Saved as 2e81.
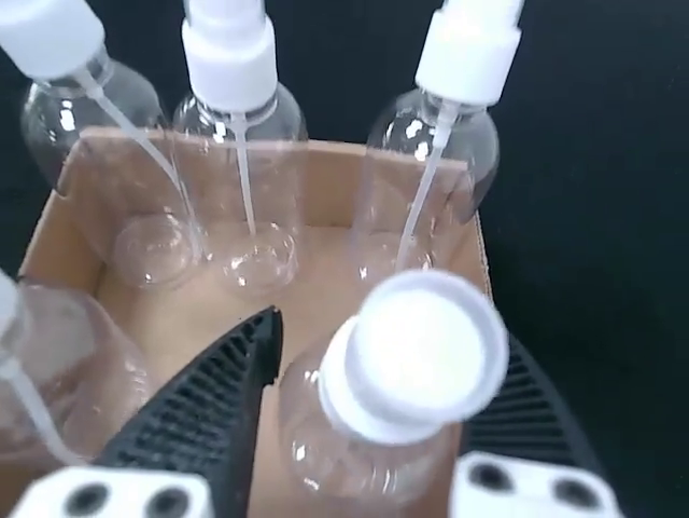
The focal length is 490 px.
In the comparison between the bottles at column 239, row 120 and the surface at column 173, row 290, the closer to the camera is the bottles at column 239, row 120.
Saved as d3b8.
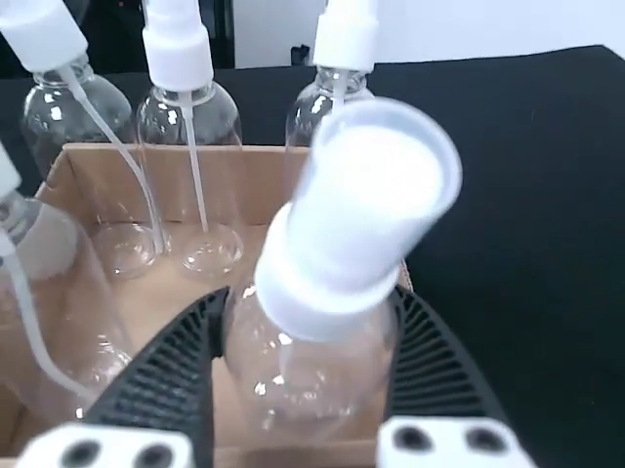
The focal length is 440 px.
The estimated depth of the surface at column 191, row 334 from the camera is one hundred five millimetres.
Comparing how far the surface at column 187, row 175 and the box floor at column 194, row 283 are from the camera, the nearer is the surface at column 187, row 175.
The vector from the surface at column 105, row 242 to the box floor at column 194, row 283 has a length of forty-six millimetres.
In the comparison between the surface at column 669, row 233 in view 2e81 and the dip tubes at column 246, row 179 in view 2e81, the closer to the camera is the dip tubes at column 246, row 179 in view 2e81.
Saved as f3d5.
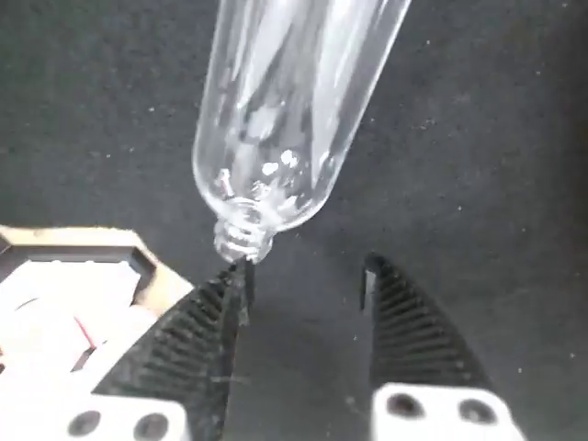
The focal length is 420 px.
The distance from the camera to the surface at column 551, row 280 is one hundred fifty-six millimetres.
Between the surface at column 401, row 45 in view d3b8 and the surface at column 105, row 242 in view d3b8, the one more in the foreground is the surface at column 105, row 242 in view d3b8.
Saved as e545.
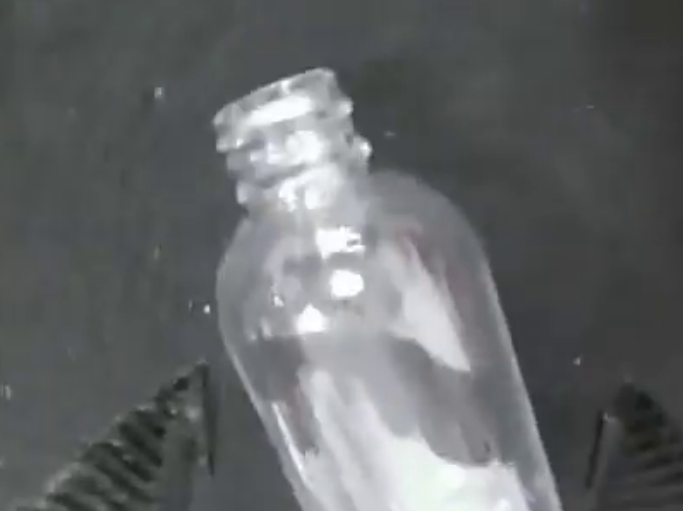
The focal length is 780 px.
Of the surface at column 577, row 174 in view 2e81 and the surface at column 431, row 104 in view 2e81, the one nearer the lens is the surface at column 431, row 104 in view 2e81.
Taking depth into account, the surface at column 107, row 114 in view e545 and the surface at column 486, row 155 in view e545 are sixty-three millimetres apart.
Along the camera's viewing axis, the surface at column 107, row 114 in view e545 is one hundred twenty-eight millimetres out.
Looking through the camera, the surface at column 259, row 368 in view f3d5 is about one hundred ninety-six millimetres away.
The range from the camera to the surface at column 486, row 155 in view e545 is one hundred thirty-two millimetres.
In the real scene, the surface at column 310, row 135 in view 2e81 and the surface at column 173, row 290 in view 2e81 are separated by one hundred eight millimetres, point to point.
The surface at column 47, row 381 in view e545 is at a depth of one hundred forty-six millimetres.
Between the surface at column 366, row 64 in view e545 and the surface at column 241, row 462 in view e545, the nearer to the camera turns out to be the surface at column 366, row 64 in view e545.
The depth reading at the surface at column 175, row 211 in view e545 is one hundred thirty-five millimetres.
